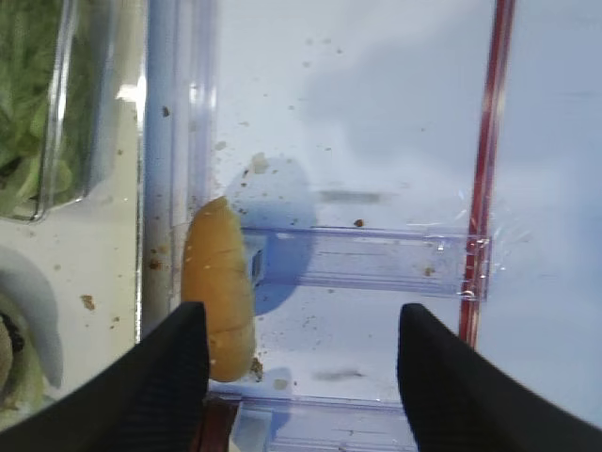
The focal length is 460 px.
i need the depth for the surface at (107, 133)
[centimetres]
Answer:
Approximately 27.3 cm
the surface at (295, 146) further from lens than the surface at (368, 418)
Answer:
Yes
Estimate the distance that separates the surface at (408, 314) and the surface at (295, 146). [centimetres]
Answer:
Approximately 17.1 cm
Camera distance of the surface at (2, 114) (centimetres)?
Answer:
Approximately 25.5 cm
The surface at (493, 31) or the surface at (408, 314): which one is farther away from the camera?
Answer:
The surface at (493, 31)
